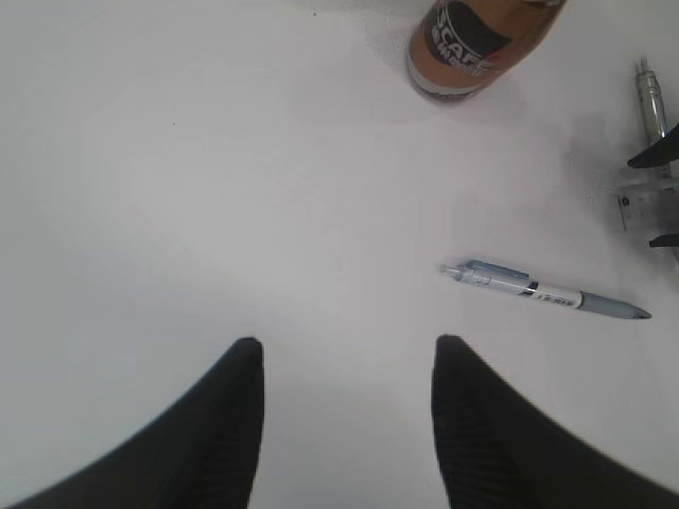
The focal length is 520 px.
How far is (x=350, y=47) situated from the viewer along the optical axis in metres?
0.317

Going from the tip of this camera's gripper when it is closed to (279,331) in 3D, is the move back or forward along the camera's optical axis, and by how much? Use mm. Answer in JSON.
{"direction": "forward", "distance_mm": 174}

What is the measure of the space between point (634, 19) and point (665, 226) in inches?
5.65

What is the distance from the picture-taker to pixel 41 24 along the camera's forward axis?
0.927ft

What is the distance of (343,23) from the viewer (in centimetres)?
31.8

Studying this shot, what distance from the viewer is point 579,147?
1.131 feet

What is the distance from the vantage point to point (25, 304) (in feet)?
0.883

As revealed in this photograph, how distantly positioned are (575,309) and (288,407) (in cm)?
19.0

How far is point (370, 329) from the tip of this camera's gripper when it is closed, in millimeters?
187

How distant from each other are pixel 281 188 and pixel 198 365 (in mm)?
108

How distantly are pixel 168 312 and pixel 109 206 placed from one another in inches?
2.55

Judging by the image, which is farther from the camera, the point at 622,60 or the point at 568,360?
the point at 622,60

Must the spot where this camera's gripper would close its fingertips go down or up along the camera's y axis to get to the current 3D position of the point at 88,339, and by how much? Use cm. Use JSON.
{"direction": "down", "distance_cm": 2.2}

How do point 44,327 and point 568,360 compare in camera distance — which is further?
point 568,360

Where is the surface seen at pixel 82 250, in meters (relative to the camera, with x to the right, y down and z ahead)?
(-0.135, 0.007, 0.277)

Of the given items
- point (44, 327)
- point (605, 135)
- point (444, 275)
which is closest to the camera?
point (44, 327)

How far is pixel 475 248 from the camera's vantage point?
0.324m

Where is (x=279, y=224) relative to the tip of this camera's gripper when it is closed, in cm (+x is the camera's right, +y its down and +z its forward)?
(-3.7, -3.9, 17.9)

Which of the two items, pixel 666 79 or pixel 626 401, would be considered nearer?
pixel 626 401

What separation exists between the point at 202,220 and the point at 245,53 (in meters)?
0.100

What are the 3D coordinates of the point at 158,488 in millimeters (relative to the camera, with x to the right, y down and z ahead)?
(-22, 31, 65)

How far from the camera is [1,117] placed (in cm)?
27.5

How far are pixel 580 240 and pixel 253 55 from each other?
0.770 ft

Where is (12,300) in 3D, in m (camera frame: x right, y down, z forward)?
(-0.167, 0.032, 0.268)

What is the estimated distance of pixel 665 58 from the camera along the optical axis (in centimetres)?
36.4

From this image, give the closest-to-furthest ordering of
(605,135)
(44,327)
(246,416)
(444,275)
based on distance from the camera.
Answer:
(246,416), (44,327), (444,275), (605,135)

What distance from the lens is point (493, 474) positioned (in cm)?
7.9
